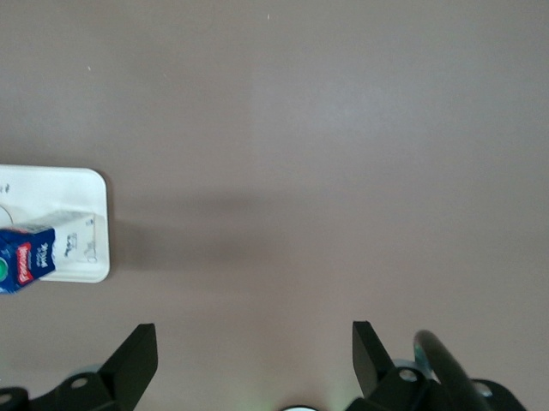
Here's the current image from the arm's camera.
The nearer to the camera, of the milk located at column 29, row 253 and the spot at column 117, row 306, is the milk located at column 29, row 253.
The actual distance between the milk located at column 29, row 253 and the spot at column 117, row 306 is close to 23.5 centimeters.
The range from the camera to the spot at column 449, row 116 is 57.7 centimeters.
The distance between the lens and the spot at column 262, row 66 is 57.2 centimeters.
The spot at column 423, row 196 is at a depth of 60.3 centimeters.
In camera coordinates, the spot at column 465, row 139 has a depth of 58.3 centimeters.
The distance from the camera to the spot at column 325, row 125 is 58.7 centimeters.
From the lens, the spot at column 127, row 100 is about 58.9 centimeters away.
